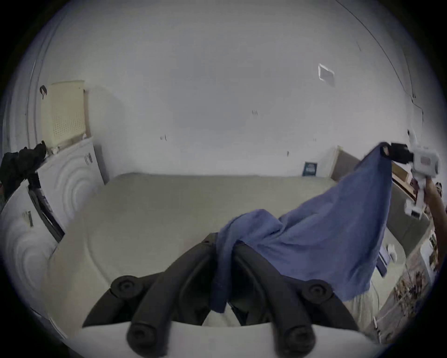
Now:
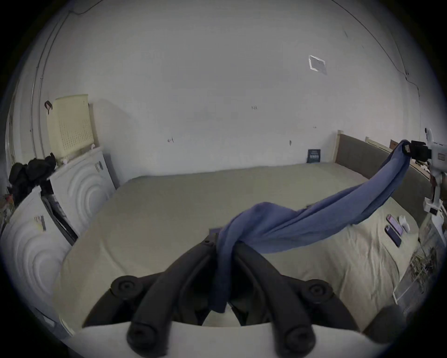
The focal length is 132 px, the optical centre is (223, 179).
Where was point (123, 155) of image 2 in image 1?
[114, 148]
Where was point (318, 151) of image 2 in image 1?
[315, 165]
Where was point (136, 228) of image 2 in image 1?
[120, 232]
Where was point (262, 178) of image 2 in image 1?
[254, 189]
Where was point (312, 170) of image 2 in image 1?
[307, 184]
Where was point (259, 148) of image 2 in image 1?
[256, 156]
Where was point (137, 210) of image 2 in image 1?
[122, 212]
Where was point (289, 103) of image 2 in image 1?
[293, 113]
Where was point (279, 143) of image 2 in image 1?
[276, 153]
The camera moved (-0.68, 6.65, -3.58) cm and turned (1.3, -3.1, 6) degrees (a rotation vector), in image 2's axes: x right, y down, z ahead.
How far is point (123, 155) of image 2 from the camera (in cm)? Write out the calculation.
Same point in image 1: (114, 148)
Lens distortion: too large to triangulate
Estimated depth ≈ 91.2 cm
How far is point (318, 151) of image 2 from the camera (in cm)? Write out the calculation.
Same point in image 1: (315, 165)
Lens distortion: too large to triangulate
Estimated depth ≈ 108.5 cm
